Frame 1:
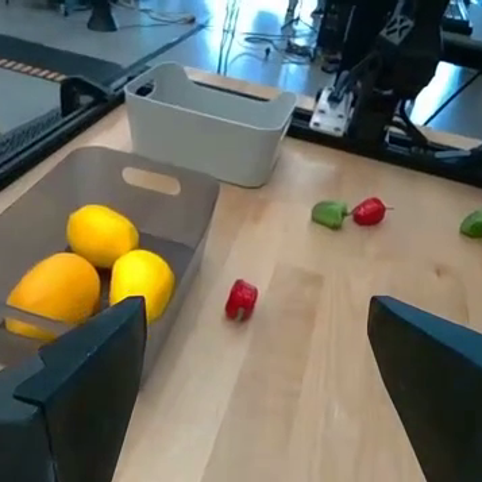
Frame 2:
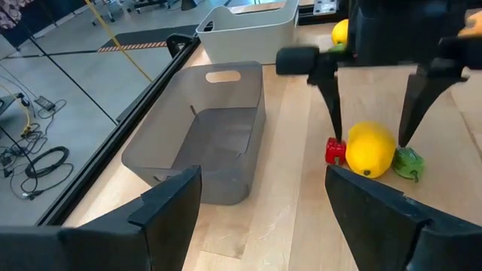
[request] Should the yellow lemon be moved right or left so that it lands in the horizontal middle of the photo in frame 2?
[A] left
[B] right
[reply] A
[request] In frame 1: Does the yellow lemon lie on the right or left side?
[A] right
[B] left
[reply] B
